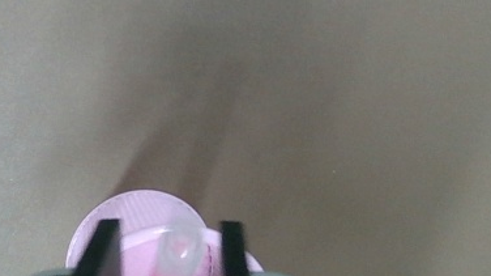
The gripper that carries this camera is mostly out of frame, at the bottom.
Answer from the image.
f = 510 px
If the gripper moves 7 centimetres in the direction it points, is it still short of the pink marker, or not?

No

